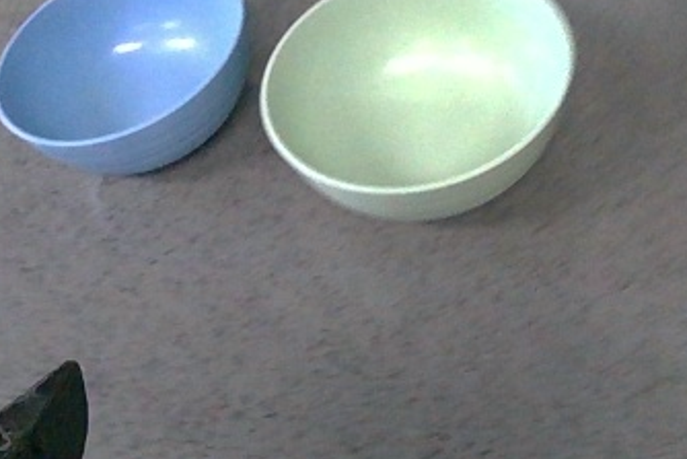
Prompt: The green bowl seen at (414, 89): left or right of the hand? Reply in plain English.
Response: To center on the green bowl seen at (414, 89), the arm must translate right.

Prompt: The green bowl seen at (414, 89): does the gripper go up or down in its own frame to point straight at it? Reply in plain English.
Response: For pointing at the green bowl seen at (414, 89), the required vertical shift in the end effector's frame is down.

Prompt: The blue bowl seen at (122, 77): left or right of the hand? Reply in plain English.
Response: To center on the blue bowl seen at (122, 77), the arm must translate left.

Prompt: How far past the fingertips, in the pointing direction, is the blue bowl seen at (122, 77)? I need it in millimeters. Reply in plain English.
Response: The gripper's remaining advance to be level with the blue bowl seen at (122, 77) is 347 millimeters.

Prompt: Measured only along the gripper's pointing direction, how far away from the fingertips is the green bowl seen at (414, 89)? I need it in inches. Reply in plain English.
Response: The remaining forward travel before the fingers are even with the green bowl seen at (414, 89) is 11.6 inches.

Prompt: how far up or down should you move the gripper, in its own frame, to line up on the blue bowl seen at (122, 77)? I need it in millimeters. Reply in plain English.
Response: For the arm to point straight at the blue bowl seen at (122, 77), its up/down shift in the gripper's own frame is 97 millimeters down.

